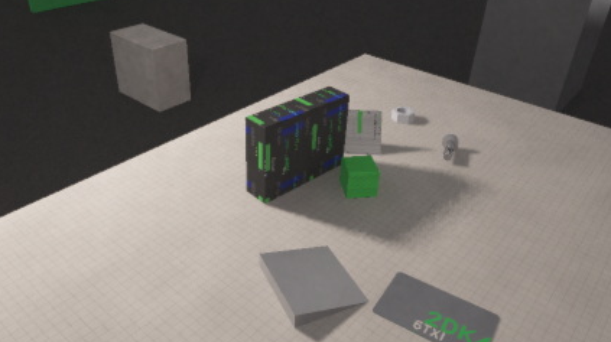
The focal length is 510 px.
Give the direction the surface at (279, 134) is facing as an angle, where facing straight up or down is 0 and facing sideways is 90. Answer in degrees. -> 90
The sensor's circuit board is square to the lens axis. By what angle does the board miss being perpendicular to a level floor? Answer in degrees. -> 33
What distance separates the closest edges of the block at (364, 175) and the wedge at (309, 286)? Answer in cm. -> 7.5
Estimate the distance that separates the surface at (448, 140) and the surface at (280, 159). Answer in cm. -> 22.8
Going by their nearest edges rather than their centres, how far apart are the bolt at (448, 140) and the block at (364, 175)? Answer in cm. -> 9.9
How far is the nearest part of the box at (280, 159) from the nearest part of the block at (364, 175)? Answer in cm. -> 2.0
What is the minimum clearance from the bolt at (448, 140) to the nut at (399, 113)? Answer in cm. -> 6.2
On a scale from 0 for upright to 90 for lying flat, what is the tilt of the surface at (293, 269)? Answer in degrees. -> 78
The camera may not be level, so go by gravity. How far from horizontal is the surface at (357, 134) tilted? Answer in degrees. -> 57
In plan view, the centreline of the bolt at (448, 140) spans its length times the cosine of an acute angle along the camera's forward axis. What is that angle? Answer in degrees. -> 17
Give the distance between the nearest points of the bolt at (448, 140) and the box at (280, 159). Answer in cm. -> 11.7
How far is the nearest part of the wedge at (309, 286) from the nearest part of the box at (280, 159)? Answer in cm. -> 7.8
